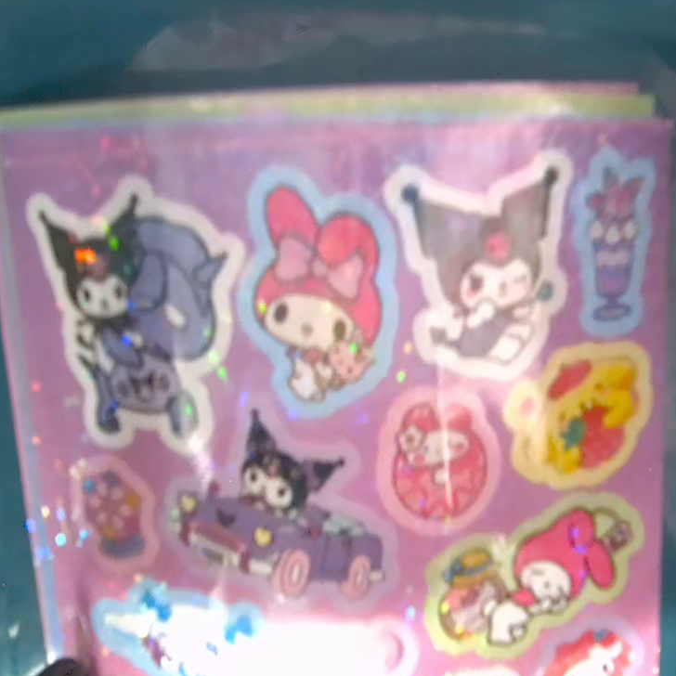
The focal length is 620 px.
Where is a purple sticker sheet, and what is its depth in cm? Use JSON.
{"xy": [331, 325], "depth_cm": 7.7}
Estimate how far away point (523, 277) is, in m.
0.077
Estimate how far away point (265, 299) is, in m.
0.076
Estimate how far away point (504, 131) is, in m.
0.073
